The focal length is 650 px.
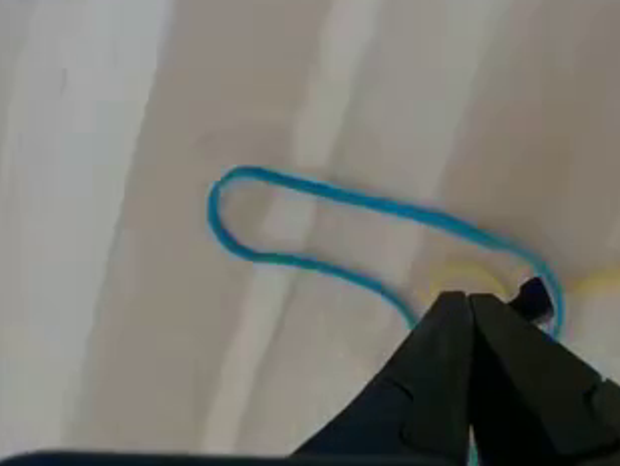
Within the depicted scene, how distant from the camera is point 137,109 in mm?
200

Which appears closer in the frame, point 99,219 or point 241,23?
point 241,23

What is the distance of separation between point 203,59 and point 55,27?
0.161 ft

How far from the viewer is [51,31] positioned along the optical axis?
0.204 m

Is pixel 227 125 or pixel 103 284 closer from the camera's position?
pixel 227 125

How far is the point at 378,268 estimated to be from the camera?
0.611 feet

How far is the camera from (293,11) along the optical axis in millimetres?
181

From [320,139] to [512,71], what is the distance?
56 mm

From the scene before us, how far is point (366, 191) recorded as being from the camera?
183 mm

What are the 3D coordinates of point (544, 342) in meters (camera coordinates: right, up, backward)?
(0.031, -0.014, -0.083)

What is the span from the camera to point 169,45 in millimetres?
194

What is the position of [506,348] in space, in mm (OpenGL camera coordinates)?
(25, -15, -81)

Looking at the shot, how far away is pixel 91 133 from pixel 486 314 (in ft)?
0.495

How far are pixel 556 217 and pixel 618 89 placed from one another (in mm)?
37

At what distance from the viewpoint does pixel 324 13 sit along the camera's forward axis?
178mm

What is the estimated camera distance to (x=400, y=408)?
0.218 feet

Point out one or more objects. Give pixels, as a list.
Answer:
- blue rubber band (322,225)

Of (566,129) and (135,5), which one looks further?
(135,5)
